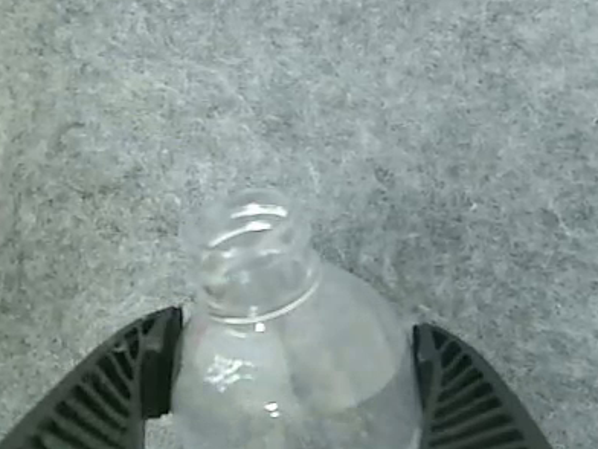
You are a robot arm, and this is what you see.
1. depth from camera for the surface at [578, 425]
19.5 centimeters
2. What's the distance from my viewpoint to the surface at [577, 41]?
23.2 centimeters
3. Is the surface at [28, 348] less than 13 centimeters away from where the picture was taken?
no
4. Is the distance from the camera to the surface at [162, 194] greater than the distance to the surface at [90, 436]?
yes
